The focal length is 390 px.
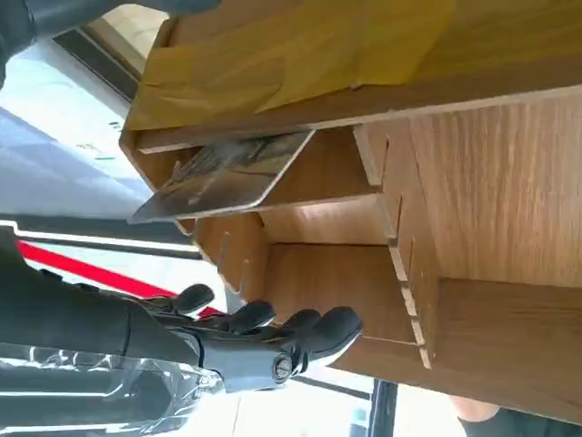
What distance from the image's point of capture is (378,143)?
5.00 inches

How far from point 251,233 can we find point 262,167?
0.13 metres

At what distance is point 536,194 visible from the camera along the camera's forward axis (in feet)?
0.55

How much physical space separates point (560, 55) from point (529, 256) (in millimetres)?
124

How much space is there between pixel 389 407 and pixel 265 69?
10.733 ft

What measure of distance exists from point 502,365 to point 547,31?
0.521 ft

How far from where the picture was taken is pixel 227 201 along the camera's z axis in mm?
104

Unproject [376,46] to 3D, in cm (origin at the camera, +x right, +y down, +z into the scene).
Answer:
(2.4, -4.9, 11.6)

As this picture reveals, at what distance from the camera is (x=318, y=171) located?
0.473 feet

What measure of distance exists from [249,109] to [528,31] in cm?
7.9

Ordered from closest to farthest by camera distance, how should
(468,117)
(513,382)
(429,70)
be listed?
(429,70) → (468,117) → (513,382)

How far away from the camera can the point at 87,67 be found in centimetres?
19.1

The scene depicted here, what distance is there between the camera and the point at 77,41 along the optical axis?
0.18 meters

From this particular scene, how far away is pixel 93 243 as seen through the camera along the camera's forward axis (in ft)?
12.12

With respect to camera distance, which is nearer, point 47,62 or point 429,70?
point 429,70

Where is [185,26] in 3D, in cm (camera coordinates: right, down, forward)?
(-4.7, -8.6, 17.2)

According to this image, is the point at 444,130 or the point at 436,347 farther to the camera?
the point at 436,347

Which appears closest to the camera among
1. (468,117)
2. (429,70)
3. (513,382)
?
(429,70)

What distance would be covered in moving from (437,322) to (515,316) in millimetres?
36

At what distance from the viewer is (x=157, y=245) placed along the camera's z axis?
3.38m

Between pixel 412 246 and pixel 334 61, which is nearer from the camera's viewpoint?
pixel 334 61

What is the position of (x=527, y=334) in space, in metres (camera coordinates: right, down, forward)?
(0.114, 0.056, 0.199)

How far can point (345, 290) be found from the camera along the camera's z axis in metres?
0.22
